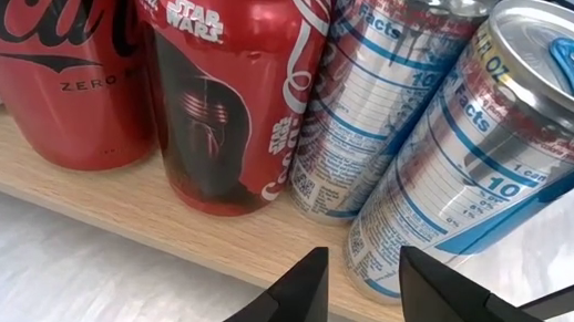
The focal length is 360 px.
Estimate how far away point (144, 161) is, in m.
0.20
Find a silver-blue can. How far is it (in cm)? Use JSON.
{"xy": [399, 38], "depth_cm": 10.9}
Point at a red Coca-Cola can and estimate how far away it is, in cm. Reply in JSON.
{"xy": [57, 47], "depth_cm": 12.5}
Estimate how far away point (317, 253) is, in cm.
9.8
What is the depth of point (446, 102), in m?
0.11
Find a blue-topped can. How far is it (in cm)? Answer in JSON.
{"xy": [552, 97], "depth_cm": 8.4}
